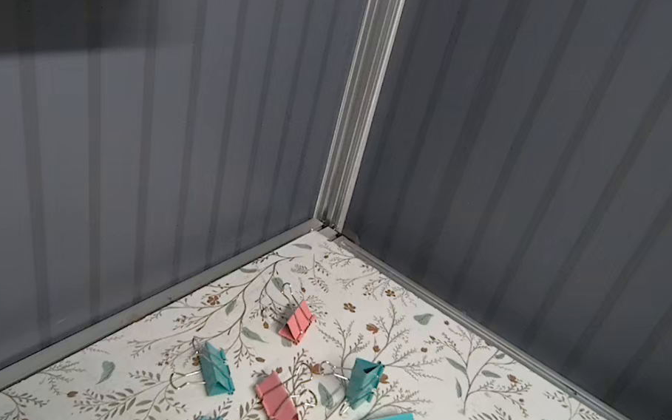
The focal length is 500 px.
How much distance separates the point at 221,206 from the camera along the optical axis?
629mm

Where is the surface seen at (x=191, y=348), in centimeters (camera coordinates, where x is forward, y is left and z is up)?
(50.6, 15.6, -13.8)

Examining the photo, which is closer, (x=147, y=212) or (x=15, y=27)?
(x=15, y=27)

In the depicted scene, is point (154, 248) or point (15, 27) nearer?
point (15, 27)

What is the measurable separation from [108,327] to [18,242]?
148 millimetres

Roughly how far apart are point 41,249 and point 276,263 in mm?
309

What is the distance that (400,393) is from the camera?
0.54 metres

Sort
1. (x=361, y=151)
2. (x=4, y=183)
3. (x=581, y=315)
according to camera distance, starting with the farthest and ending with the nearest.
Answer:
1. (x=361, y=151)
2. (x=581, y=315)
3. (x=4, y=183)

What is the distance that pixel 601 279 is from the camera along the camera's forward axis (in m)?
0.66

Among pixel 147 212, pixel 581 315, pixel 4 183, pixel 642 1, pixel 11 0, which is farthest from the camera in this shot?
pixel 581 315

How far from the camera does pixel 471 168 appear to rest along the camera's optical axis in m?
0.71

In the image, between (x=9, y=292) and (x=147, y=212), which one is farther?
(x=147, y=212)

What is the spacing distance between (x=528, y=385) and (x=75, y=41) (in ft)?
1.90

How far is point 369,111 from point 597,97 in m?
0.29

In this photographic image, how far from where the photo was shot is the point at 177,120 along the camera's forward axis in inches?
19.85

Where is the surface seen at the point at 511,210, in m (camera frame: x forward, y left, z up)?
(0.694, -0.225, -0.002)

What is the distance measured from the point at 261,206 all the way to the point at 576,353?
456mm

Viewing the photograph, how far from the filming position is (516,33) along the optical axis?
0.64m

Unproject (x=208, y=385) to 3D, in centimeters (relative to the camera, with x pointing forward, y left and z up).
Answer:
(46.5, 12.6, -16.0)

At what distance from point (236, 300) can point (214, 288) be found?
0.03 metres

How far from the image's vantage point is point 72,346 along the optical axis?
19.08 inches

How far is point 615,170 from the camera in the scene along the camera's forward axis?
0.62 meters

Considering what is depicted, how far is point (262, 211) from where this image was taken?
713 millimetres
